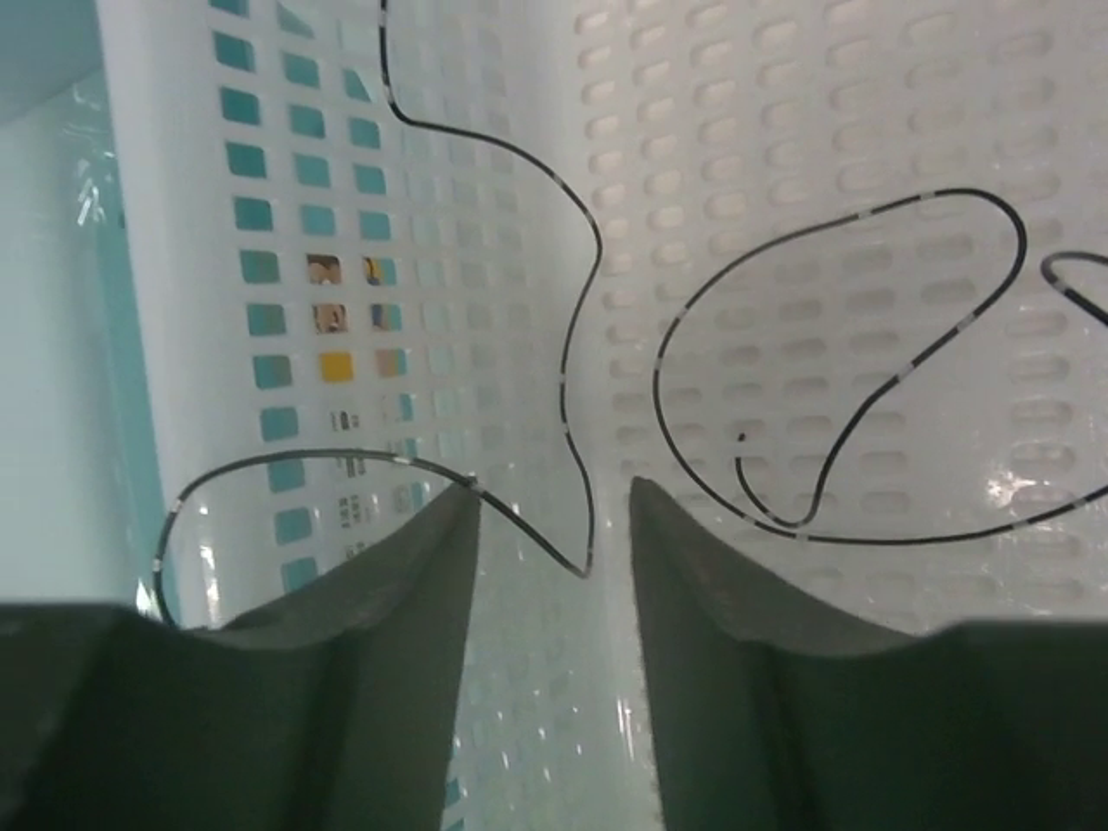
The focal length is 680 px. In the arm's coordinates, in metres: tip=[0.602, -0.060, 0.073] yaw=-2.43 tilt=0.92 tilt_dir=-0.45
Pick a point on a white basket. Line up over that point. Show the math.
White basket: at (714, 128)
Where the gripper would land: (625, 478)
Error right in the image ≈ 0.025 m
Error up in the image ≈ 0.089 m
Image right, in the arm's axes = (cos(yaw), sin(yaw)) = (cos(-2.43), sin(-2.43)) = (-0.757, -0.653)
Image up, in the arm's axes = (-sin(yaw), cos(yaw)) = (0.653, -0.757)
Move = error right × image right + error up × image up = 0.025 × (-0.757, -0.653) + 0.089 × (0.653, -0.757) = (0.039, -0.084) m
New position = tip + move = (0.602, -0.060) + (0.039, -0.084) = (0.641, -0.144) m
Distance to move = √(0.039² + (-0.084)²) = 0.093 m
Lined up already (within 0.02 m)? 0.093 ≥ 0.02, so no
